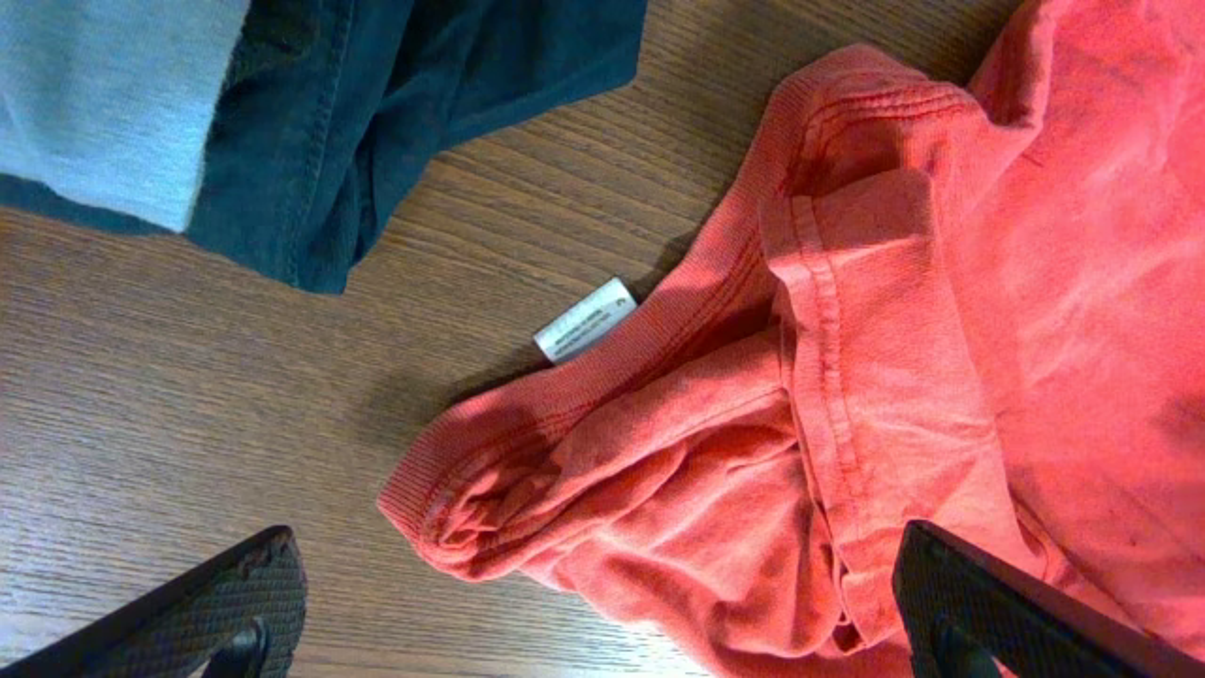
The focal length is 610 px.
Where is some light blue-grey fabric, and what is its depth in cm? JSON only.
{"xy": [115, 64], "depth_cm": 9.8}
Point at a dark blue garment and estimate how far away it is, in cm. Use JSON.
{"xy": [411, 74], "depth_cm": 14.4}
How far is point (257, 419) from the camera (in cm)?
18.6
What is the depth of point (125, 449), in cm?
18.1
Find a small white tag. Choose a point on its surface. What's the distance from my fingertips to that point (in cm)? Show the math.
Where the fingertips would meet: at (600, 557), depth: about 9.5 cm
Small white tag: at (595, 313), depth: about 19.7 cm
Ahead = object depth - fingertip depth = 19.7 - 9.5 = 10.2 cm
Right of the fingertips: about -0.2 cm
Down from the fingertips: about -4.2 cm
Straight-line distance = sqrt(ahead^2 + right^2 + down^2) = sqrt(10.2^2 + (-0.2)^2 + (-4.2)^2) = 11.0 cm
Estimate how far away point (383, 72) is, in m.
0.14
